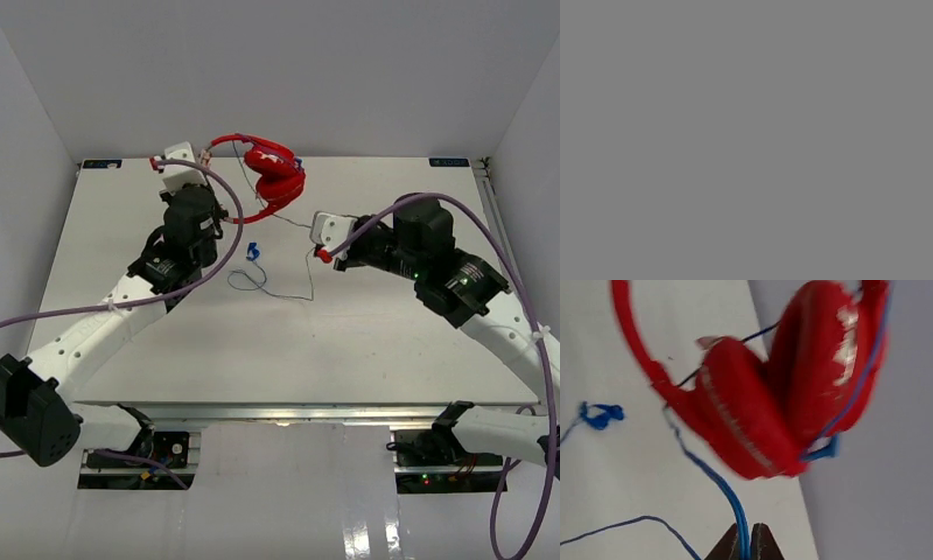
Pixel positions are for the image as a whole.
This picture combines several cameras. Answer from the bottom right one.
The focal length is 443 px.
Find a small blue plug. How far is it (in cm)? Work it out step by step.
Position in the image: (600, 413)
Edges: (579, 413), (622, 420)
Apparent size = sqrt((622 - 579)**2 + (420 - 413)**2) = 44 px
True size ~ 4.6 cm
Depth = focal length * true size / apparent size = 443 * 4.6 / 44 = 46.3 cm
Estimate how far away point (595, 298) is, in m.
0.521
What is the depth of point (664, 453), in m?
0.551
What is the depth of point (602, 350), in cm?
51.5
